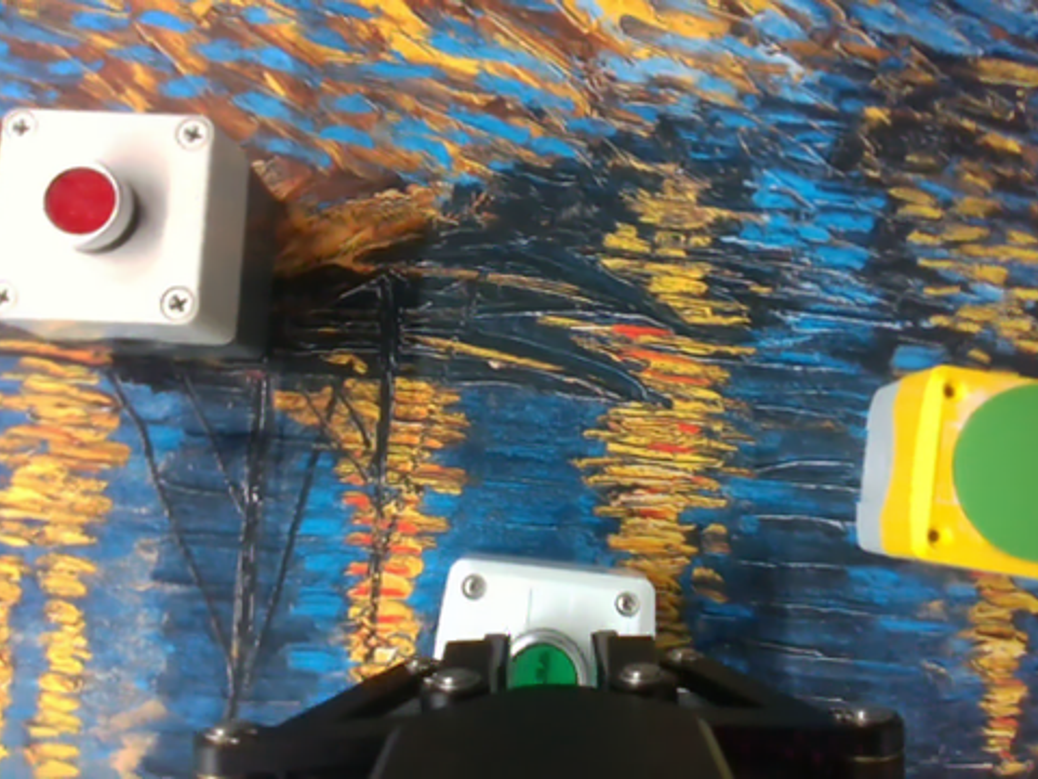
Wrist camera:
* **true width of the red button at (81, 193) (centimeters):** 2
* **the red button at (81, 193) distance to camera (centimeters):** 32
